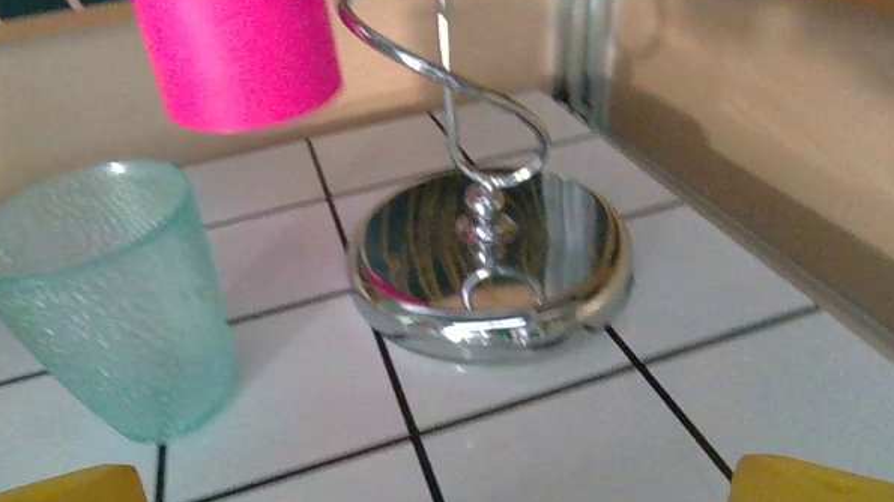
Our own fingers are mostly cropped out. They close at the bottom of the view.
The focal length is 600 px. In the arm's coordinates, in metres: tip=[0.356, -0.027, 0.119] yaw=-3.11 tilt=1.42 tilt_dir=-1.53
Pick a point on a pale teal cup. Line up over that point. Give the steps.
Pale teal cup: at (93, 263)
Where the gripper would land: below the picture
Error right in the picture ≈ -0.102 m
Error up in the picture ≈ 0.093 m
Picture right, in the arm's axes = (cos(yaw), sin(yaw)) = (cos(-3.11), sin(-3.11)) = (-1.000, -0.032)
Picture up, in the arm's axes = (-sin(yaw), cos(yaw)) = (0.032, -1.000)
Move = error right × picture right + error up × picture up = -0.102 × (-1.000, -0.032) + 0.093 × (0.032, -1.000) = (0.105, -0.090) m
New position = tip + move = (0.356, -0.027) + (0.105, -0.090) = (0.461, -0.117) m
Length of the move = √(0.105² + (-0.090)²) = 0.138 m
Lined up before moving (within 0.02 m)? 0.138 ≥ 0.02, so no
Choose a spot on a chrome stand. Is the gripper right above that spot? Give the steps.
Chrome stand: at (481, 266)
Where the gripper would land: below the picture
Error right in the picture ≈ 0.020 m
Error up in the picture ≈ 0.190 m
Picture right, in the arm's axes = (cos(yaw), sin(yaw)) = (cos(-3.11), sin(-3.11)) = (-1.000, -0.032)
Picture up, in the arm's axes = (-sin(yaw), cos(yaw)) = (0.032, -1.000)
Move = error right × picture right + error up × picture up = 0.020 × (-1.000, -0.032) + 0.190 × (0.032, -1.000) = (-0.014, -0.191) m
New position = tip + move = (0.356, -0.027) + (-0.014, -0.191) = (0.342, -0.218) m
Length of the move = √((-0.014)² + (-0.191)²) = 0.192 m
Lined up (within 0.02 m)? 0.192 ≥ 0.02, so no
